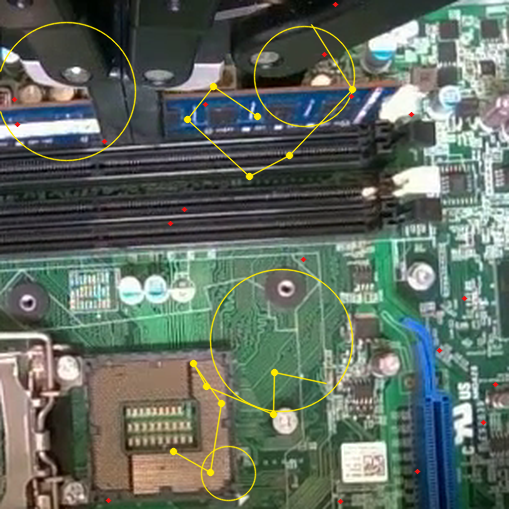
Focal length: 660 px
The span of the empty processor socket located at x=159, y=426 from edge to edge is 4 centimetres.
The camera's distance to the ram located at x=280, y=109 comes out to 17 centimetres.
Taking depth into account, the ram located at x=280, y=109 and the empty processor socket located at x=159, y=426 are 9 centimetres apart.
